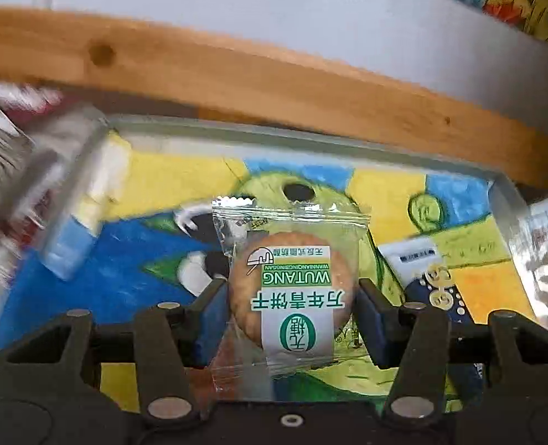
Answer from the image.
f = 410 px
1. Quick one: depth of the Wutang biscuit packet @ <290, 290>?
5.6 inches or so.
2. Range to the spot at <79, 37>?
10.6 inches, roughly.
3. Any idea how far the spot at <264, 74> is from the tray @ <506, 196>?
Roughly 9.3 inches in a straight line.
4. What's the range from the camera to the tray @ <506, 196>?
Depth: 13.0 inches.
5. What's the distance to the spot at <382, 236> from the camera position?
The depth is 11.9 inches.
6. In terms of depth, which comes first from the camera: the spot at <54, 204> or the spot at <264, 74>?
The spot at <54, 204> is closer.
7. what's the gap in depth from the spot at <377, 306> to the spot at <104, 259>
Looks like 5.0 inches.
8. the depth at the spot at <319, 193>?
It's about 12.7 inches away.
